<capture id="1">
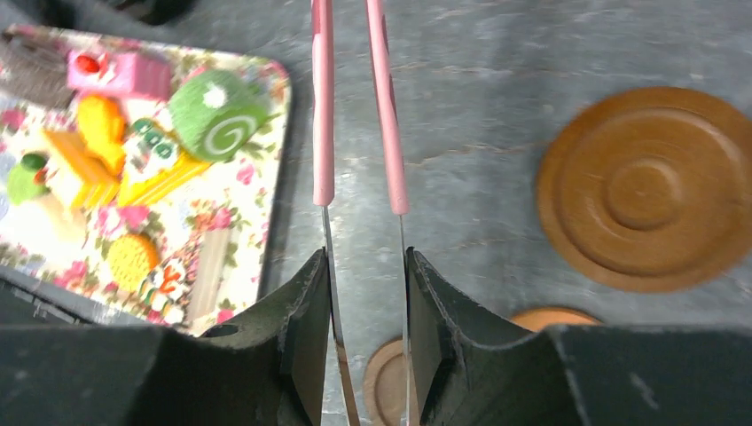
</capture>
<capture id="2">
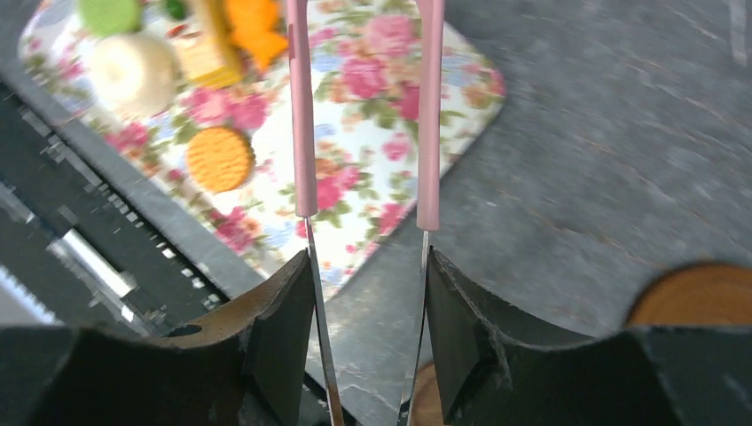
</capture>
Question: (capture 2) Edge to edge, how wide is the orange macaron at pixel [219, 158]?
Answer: around 2.0in

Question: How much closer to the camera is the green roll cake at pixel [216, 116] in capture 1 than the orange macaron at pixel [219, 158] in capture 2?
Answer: 1.5in

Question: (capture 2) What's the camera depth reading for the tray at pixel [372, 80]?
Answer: around 10.6in

